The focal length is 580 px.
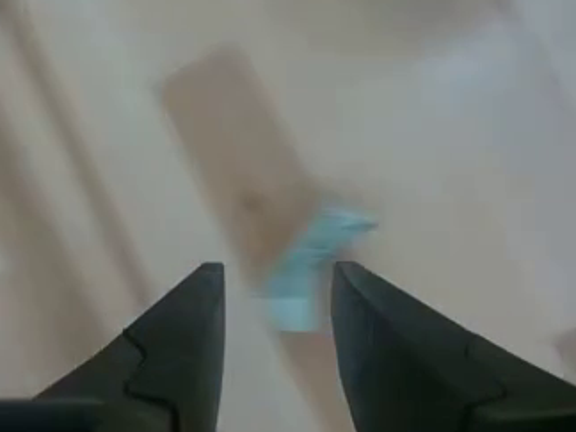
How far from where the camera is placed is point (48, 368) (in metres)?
0.23

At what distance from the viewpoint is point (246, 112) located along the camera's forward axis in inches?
8.69

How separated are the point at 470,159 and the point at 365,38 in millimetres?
59

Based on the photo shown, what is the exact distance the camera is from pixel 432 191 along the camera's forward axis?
0.22 meters

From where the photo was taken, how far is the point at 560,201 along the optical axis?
220 millimetres

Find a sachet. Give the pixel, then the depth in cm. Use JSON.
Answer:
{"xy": [310, 256], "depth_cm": 21.9}

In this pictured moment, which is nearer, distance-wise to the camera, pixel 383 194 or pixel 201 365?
pixel 201 365

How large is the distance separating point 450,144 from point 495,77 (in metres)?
0.03

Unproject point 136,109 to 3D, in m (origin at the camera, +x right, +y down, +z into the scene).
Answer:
(-0.060, -0.042, 0.222)

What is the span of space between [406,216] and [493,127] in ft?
0.15

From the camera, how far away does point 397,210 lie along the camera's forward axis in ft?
0.73

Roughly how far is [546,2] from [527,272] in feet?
0.32

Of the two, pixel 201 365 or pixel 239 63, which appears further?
pixel 239 63

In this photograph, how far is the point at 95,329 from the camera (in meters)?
0.23

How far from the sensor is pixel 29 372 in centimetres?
22.7

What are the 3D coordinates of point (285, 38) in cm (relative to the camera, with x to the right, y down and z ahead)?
(-0.1, -6.8, 21.9)

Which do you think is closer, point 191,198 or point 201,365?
point 201,365

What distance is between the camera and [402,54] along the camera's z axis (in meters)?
0.22
